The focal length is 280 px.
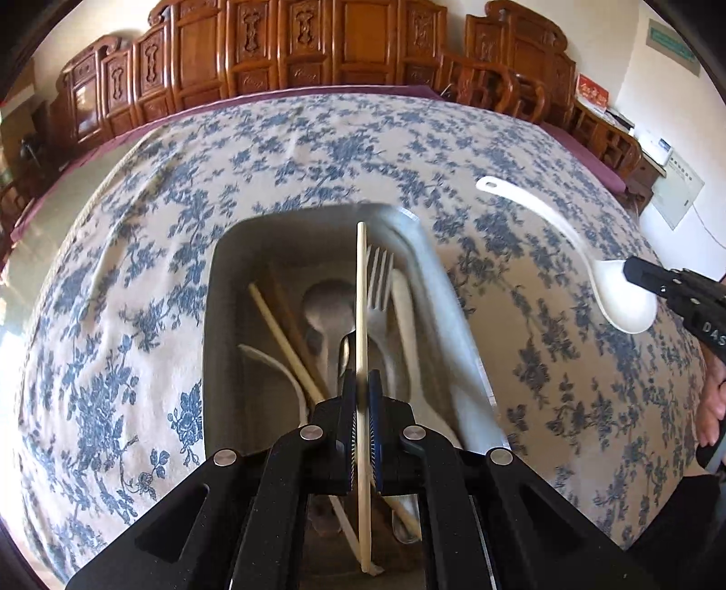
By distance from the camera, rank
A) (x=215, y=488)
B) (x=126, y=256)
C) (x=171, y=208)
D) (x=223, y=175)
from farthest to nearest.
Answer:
1. (x=223, y=175)
2. (x=171, y=208)
3. (x=126, y=256)
4. (x=215, y=488)

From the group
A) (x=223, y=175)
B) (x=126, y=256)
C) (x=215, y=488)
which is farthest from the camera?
(x=223, y=175)

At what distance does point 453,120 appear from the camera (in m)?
0.419

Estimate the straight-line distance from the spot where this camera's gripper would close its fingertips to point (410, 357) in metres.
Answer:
0.045

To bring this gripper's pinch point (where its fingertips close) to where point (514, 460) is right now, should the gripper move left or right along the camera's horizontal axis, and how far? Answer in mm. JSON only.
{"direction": "right", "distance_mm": 44}

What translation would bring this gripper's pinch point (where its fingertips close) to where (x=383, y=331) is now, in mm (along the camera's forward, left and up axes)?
(46, -14, 21)

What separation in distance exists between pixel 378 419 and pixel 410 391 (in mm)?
71

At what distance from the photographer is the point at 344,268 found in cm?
19.8

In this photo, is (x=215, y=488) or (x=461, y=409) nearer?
(x=215, y=488)

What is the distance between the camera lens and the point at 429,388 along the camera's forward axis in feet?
0.524

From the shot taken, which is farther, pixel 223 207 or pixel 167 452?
pixel 223 207

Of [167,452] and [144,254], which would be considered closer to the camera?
[167,452]

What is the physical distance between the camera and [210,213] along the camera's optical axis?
23.5 cm

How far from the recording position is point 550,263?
23.1 cm

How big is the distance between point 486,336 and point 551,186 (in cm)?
32.2

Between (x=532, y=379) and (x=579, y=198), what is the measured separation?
0.363 metres

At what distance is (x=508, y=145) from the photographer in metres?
0.388

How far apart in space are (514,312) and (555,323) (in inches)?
1.73

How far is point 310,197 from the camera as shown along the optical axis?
25.1 centimetres

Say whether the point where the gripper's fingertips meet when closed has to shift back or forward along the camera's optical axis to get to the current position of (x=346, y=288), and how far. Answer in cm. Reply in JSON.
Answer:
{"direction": "forward", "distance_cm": 6.1}

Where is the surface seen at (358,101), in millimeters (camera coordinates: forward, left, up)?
(434, 9, 404)

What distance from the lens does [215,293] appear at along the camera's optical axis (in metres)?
0.131

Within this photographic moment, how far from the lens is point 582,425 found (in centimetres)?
14.8

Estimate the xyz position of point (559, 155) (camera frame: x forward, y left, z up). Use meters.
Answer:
(0.422, -0.424, 0.330)

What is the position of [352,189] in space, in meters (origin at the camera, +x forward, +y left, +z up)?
(0.261, 0.010, 0.119)

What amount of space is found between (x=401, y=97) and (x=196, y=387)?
0.634 metres

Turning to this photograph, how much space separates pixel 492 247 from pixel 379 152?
187mm
